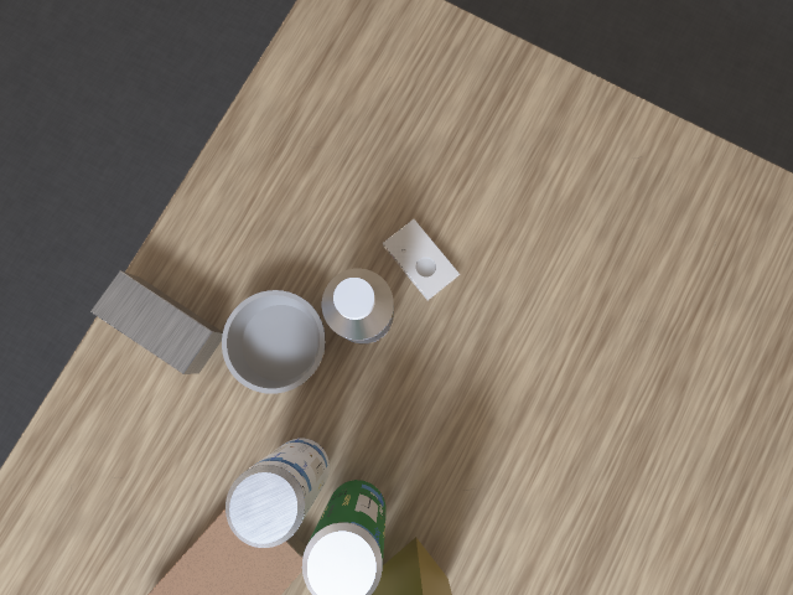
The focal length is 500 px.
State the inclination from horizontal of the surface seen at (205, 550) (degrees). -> about 0 degrees
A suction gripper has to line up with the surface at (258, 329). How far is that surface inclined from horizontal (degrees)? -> about 0 degrees
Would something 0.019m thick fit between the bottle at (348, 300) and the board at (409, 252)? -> yep
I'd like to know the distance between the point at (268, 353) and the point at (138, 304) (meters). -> about 0.122m
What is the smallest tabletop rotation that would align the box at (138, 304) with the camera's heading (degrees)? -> about 58 degrees
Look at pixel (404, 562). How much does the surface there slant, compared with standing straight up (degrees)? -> about 0 degrees
